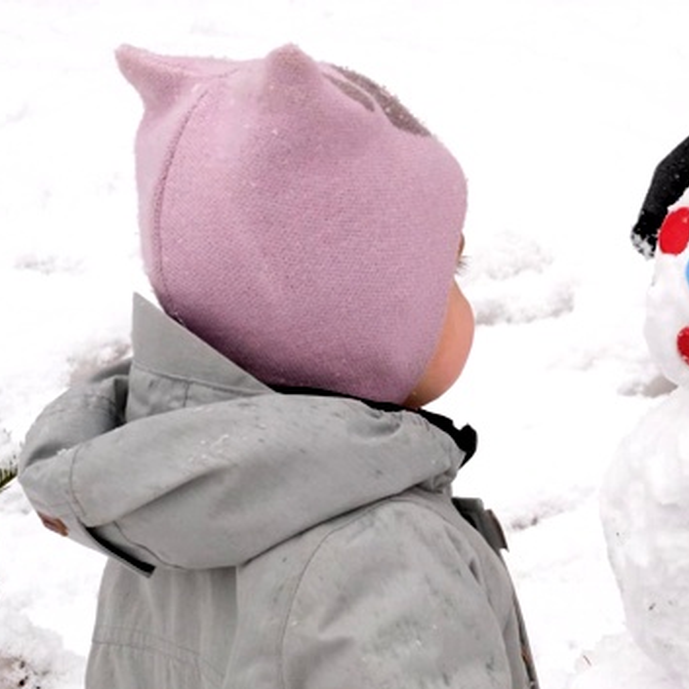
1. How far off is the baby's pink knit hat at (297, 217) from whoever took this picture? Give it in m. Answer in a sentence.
The baby's pink knit hat at (297, 217) lies at roughly 1.195 m from the camera.
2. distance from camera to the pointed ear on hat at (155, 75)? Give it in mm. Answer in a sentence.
The camera sees the pointed ear on hat at (155, 75) at a depth of 1260 mm.
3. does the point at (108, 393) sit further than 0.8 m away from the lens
Yes
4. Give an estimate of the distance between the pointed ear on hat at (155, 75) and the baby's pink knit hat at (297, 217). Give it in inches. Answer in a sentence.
The baby's pink knit hat at (297, 217) lies at a distance from the pointed ear on hat at (155, 75) of about 5.7 in.
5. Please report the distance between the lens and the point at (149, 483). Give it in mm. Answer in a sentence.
From the viewpoint of this photo, the point at (149, 483) is 1154 mm away.
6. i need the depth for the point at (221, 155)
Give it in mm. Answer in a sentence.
The point at (221, 155) lies at roughly 1198 mm from the camera.
